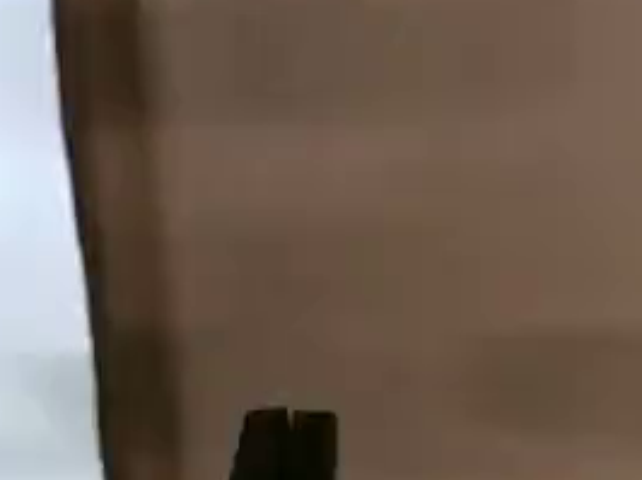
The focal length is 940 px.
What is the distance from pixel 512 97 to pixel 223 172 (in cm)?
6.2

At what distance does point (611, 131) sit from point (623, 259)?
2.5 cm

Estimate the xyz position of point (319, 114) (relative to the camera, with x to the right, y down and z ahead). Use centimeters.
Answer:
(0.0, -2.6, 18.8)

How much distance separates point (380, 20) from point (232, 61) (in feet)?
0.105

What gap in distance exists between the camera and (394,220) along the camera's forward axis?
0.190m

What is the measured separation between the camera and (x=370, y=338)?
20.0 cm

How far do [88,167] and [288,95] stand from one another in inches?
1.96

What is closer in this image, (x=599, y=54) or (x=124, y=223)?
(x=599, y=54)

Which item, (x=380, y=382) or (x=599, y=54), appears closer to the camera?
(x=599, y=54)

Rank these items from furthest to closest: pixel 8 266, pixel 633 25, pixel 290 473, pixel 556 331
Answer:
pixel 8 266, pixel 556 331, pixel 633 25, pixel 290 473

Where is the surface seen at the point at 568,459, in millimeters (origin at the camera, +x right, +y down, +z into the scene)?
(51, 44, 196)

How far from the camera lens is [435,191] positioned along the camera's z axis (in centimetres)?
18.6

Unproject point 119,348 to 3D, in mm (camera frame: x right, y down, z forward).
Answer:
(-46, 24, 218)

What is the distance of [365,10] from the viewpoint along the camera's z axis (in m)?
0.178

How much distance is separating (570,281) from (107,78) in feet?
0.343

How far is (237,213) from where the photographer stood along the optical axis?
0.655 feet

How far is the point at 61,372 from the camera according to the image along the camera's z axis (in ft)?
0.724

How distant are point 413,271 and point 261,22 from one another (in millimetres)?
59

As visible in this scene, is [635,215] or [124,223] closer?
[635,215]

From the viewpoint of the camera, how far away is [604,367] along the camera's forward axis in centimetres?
18.8

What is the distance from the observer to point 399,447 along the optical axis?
20.6 centimetres

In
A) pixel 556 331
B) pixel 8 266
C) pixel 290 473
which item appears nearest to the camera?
pixel 290 473

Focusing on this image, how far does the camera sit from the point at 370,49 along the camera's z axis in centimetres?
18.1
